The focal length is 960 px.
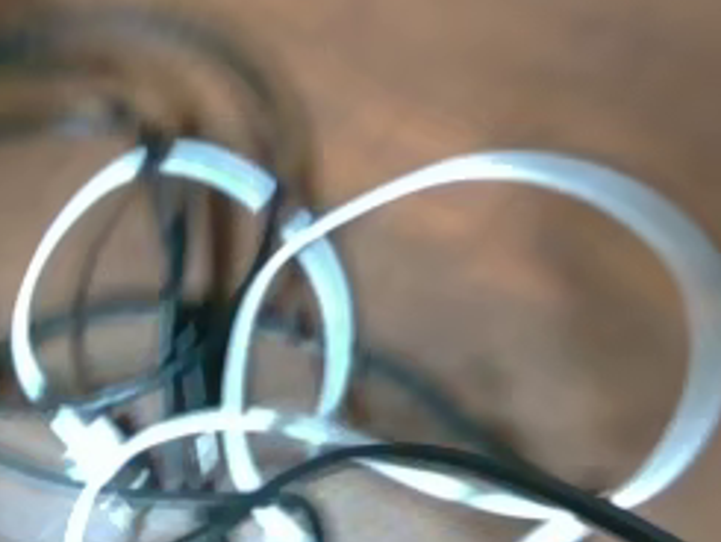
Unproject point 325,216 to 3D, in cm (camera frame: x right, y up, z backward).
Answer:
(-1.0, 1.4, -25.9)

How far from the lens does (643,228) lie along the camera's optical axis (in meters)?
0.245

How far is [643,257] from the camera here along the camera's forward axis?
244 millimetres

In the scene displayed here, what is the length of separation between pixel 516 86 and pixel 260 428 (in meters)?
0.113

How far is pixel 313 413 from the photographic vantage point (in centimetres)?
25.0

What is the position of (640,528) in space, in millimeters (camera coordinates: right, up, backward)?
(68, -63, -233)

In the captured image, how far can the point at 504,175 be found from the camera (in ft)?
0.831

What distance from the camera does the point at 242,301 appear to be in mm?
258

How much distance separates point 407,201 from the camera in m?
0.256

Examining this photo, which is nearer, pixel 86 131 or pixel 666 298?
pixel 666 298

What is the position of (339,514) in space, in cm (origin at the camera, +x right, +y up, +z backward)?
(-0.5, -6.3, -24.5)

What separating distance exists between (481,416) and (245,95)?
4.31 inches

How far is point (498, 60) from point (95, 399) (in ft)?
0.468

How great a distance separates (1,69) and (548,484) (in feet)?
0.644

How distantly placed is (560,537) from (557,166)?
0.308ft

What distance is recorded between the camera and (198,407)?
255 millimetres

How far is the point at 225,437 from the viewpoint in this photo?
0.253 m

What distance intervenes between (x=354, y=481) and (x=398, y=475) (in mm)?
12

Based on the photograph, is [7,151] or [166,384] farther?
[7,151]

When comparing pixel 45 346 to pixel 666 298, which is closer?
pixel 666 298

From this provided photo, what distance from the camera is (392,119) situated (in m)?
0.261
